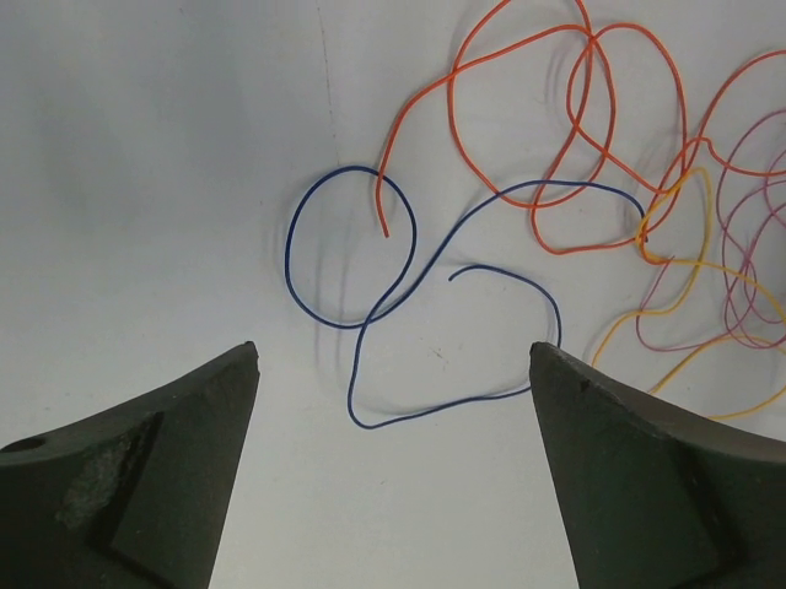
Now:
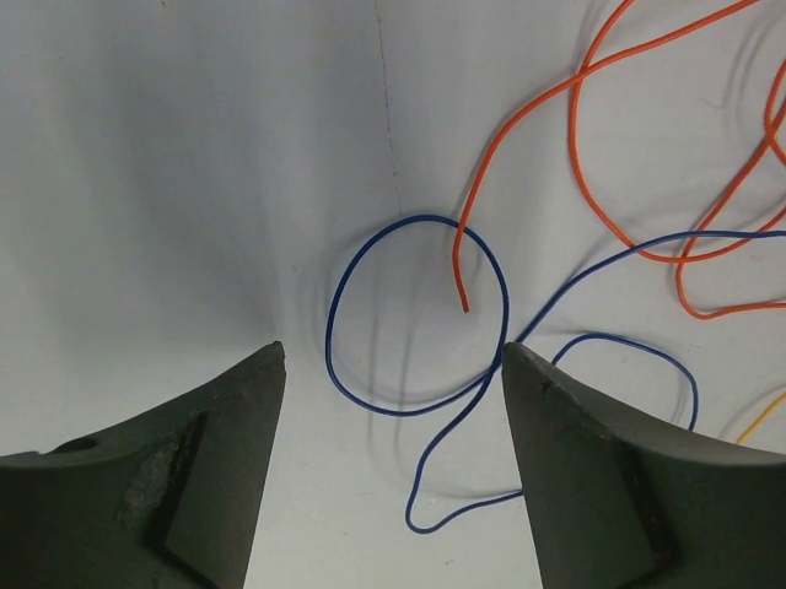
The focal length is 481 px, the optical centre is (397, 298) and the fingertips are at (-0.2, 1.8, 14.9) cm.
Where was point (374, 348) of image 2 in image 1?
[319, 271]
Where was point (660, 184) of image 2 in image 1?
[512, 153]
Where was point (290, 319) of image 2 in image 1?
[257, 243]
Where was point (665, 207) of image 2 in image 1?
[517, 170]
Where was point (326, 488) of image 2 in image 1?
[280, 399]
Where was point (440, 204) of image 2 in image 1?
[365, 158]
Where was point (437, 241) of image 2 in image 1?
[364, 186]
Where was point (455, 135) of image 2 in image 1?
[374, 110]
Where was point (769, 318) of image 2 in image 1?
[602, 257]
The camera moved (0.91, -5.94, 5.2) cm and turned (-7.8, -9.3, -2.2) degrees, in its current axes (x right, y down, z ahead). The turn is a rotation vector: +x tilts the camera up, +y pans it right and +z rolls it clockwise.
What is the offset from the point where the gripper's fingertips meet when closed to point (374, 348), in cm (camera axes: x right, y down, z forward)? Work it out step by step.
Match in image 1: (319, 271)
Lens distortion: small
Without the rotation = (319, 271) rotated by (7.8, 9.3, 2.2) degrees = (400, 204)
Parallax in y = 204 − 348 = -144 px
Pixels from centre = 204 − 298 = -94 px
Depth = (focal length × move down − pixels from centre × move ahead) ÷ parallax = (481 × (-5.94) − (-94) × 5.2) ÷ (-144) = (-2857.14 − (-488.8)) ÷ (-144) = -2368.34 ÷ (-144) = 16.4 cm
Right of the camera = (x − centre x) × depth ÷ focal length = (374 − 397) × 16.4 ÷ 481 = -0.8 cm
Down from the camera = (y − centre y) × depth ÷ focal length = (348 − 298) × 16.4 ÷ 481 = 1.7 cm
From the fingertips = (right, down, depth) − fingertips = (-0.8, 1.7, 16.4) − (-0.2, 1.8, 14.9) = (-0.6, -0.1, 1.5) cm
If I closed now, would that point be between the fingertips? maybe
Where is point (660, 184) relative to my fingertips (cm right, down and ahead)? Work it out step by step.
Match in image 1: (512, 153)
Lens distortion: small
Without the rotation = (512, 153) rotated by (7.8, 9.3, 2.2) degrees = (615, 74)
Parallax in y = 74 − 184 = -110 px
Pixels from centre = 74 − 298 = -224 px
Depth = (focal length × move down − pixels from centre × move ahead) ÷ parallax = (481 × (-5.94) − (-224) × 5.2) ÷ (-110) = (-2857.14 − (-1164.8)) ÷ (-110) = -1692.34 ÷ (-110) = 15.4 cm
Right of the camera = (x − centre x) × depth ÷ focal length = (660 − 397) × 15.4 ÷ 481 = 8.4 cm
Down from the camera = (y − centre y) × depth ÷ focal length = (184 − 298) × 15.4 ÷ 481 = -3.6 cm
From the fingertips = (right, down, depth) − fingertips = (8.4, -3.6, 15.4) − (-0.2, 1.8, 14.9) = (8.6, -5.4, 0.5) cm
If I closed now, would that point be between the fingertips? no
